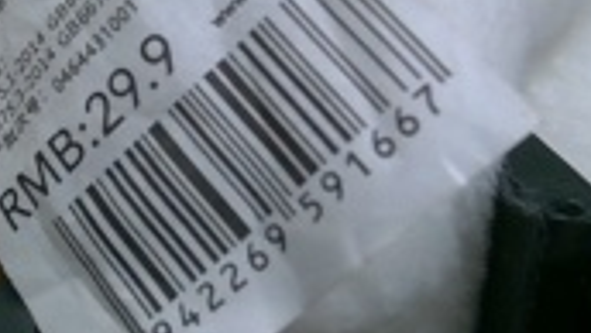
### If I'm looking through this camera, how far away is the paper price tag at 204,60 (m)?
Around 0.065 m.

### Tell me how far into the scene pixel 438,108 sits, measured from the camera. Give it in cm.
I'd say 6.2 cm.

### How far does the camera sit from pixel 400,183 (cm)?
Depth: 6.2 cm.

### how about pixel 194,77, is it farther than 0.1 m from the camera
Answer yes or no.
no

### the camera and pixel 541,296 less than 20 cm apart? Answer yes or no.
yes

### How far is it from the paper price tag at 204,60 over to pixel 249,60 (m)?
~0.004 m

